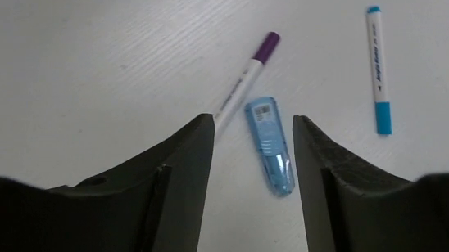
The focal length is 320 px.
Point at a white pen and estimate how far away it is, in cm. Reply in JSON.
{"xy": [383, 114], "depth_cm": 29.9}
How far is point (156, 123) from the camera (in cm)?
26.1
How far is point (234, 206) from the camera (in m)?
0.267
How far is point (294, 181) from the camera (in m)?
0.280
